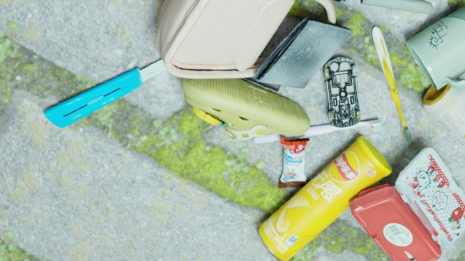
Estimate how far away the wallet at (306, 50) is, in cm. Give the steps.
Opposite edges: (249, 80), (350, 31)
True size ≈ 15.4 cm
Apparent size = √((350 - 249)² + (80 - 31)²) = 112 px
Focal length ≈ 770 px
Depth = focal length × true size / apparent size = 770 × 15.4 / 112 = 105.9 cm
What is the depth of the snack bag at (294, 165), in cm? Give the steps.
Opposite edges: (294, 138), (292, 187)
True size ≈ 7.3 cm
Apparent size = √((294 - 292)² + (187 - 138)²) = 49 px
Depth = focal length × true size / apparent size = 770 × 7.3 / 49 = 114.7 cm
